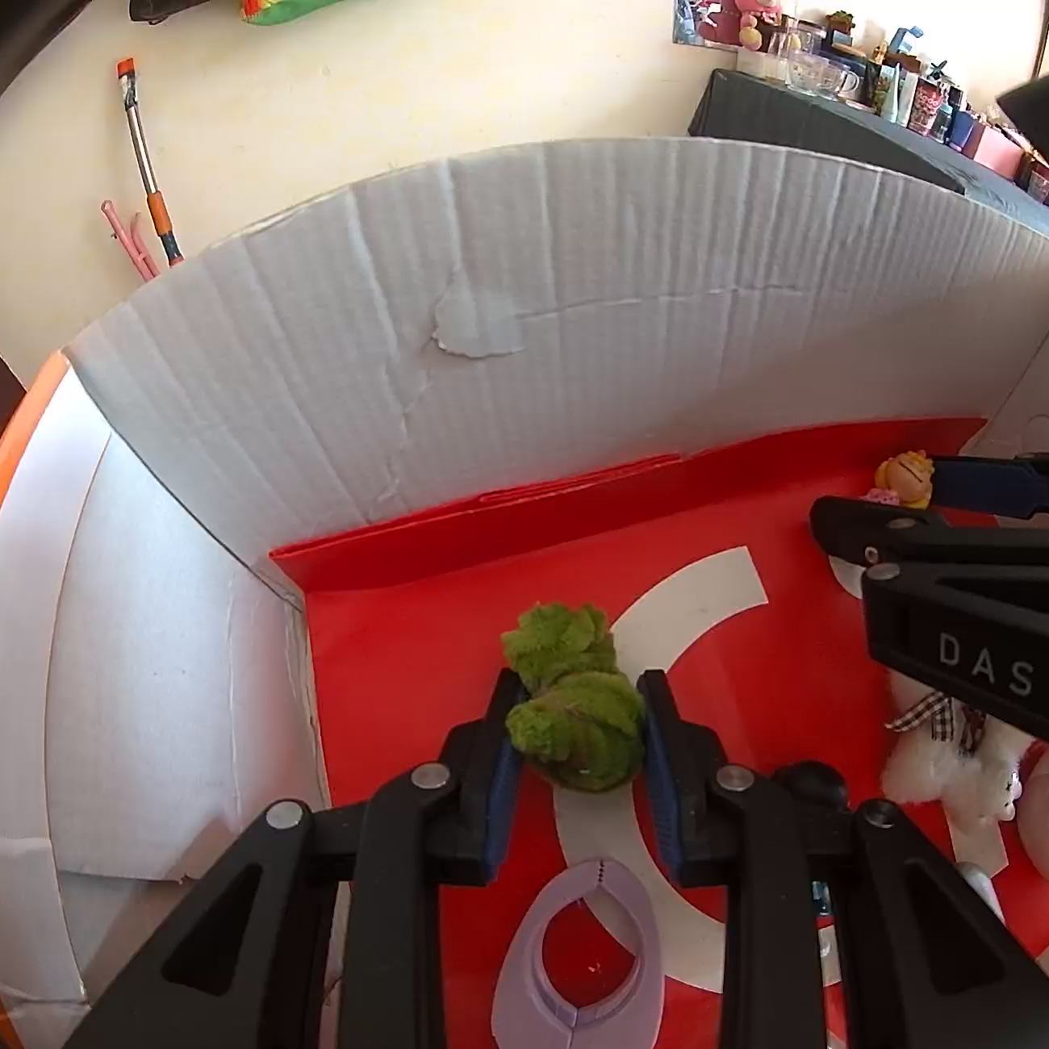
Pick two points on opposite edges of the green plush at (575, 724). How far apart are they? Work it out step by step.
True size: about 3.8 cm
Edge pixels: (571, 610), (578, 789)
Size in the image = sqrt((578 - 571)^2 + (789 - 610)^2) = 179 px
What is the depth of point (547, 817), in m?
0.11
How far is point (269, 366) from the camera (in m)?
0.07
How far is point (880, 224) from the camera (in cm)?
7.8
